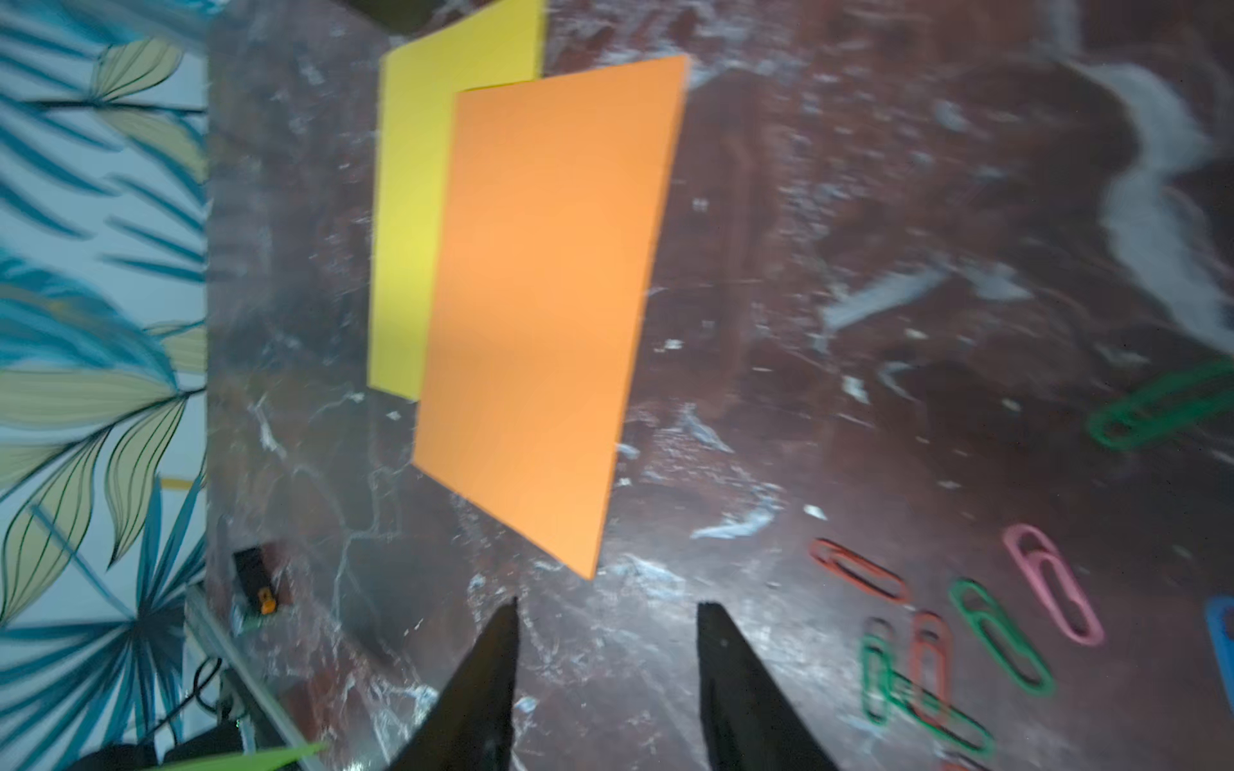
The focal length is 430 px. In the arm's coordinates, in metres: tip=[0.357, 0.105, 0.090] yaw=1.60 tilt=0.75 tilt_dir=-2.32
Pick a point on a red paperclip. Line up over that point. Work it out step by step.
Red paperclip: at (837, 552)
Going straight down, the gripper lands at: (729, 533)
Gap right in the image ≈ 0.037 m
Gap up in the image ≈ 0.000 m
Image right, in the arm's axes = (cos(yaw), sin(yaw)) = (cos(1.60), sin(1.60)) = (-0.029, 1.000)
Image up, in the arm's axes = (-sin(yaw), cos(yaw)) = (-1.000, -0.029)
Move = gap right · image right + gap up · image up = 0.037 · (-0.029, 1.000) + 0.000 · (-1.000, -0.029) = (-0.001, 0.037) m
Goal = tip + move = (0.357, 0.105) + (-0.001, 0.037) = (0.356, 0.142) m
Length of the move = √((-0.001)² + 0.037²) = 0.037 m
Lined up to begin with (within 0.02 m)? 0.037 ≥ 0.02, so no
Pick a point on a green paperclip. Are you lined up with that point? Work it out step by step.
Green paperclip: at (992, 617)
Going straight down, the gripper lands at: (729, 533)
Gap right in the image ≈ 0.075 m
Gap up in the image ≈ -0.009 m
Image right, in the arm's axes = (cos(yaw), sin(yaw)) = (cos(1.60), sin(1.60)) = (-0.029, 1.000)
Image up, in the arm's axes = (-sin(yaw), cos(yaw)) = (-1.000, -0.029)
Move = gap right · image right + gap up · image up = 0.075 · (-0.029, 1.000) + (-0.009) · (-1.000, -0.029) = (0.007, 0.075) m
Goal = tip + move = (0.357, 0.105) + (0.007, 0.075) = (0.364, 0.180) m
Length of the move = √(0.007² + 0.075²) = 0.075 m
Lined up (within 0.02 m)? 0.075 ≥ 0.02, so no
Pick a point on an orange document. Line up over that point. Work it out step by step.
Orange document: at (563, 146)
Going straight down, the gripper lands at: (729, 533)
Gap right in the image ≈ -0.076 m
Gap up in the image ≈ 0.158 m
Image right, in the arm's axes = (cos(yaw), sin(yaw)) = (cos(1.60), sin(1.60)) = (-0.029, 1.000)
Image up, in the arm's axes = (-sin(yaw), cos(yaw)) = (-1.000, -0.029)
Move = gap right · image right + gap up · image up = -0.076 · (-0.029, 1.000) + 0.158 · (-1.000, -0.029) = (-0.156, -0.081) m
Goal = tip + move = (0.357, 0.105) + (-0.156, -0.081) = (0.201, 0.024) m
Length of the move = √((-0.156)² + (-0.081)²) = 0.176 m
Lined up to begin with (within 0.02 m)? 0.176 ≥ 0.02, so no
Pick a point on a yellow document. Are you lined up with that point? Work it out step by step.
Yellow document: at (486, 52)
Going straight down, the gripper lands at: (729, 533)
Gap right in the image ≈ -0.131 m
Gap up in the image ≈ 0.223 m
Image right, in the arm's axes = (cos(yaw), sin(yaw)) = (cos(1.60), sin(1.60)) = (-0.029, 1.000)
Image up, in the arm's axes = (-sin(yaw), cos(yaw)) = (-1.000, -0.029)
Move = gap right · image right + gap up · image up = -0.131 · (-0.029, 1.000) + 0.223 · (-1.000, -0.029) = (-0.219, -0.137) m
Goal = tip + move = (0.357, 0.105) + (-0.219, -0.137) = (0.138, -0.032) m
Length of the move = √((-0.219)² + (-0.137)²) = 0.258 m
Lined up (within 0.02 m)? 0.258 ≥ 0.02, so no
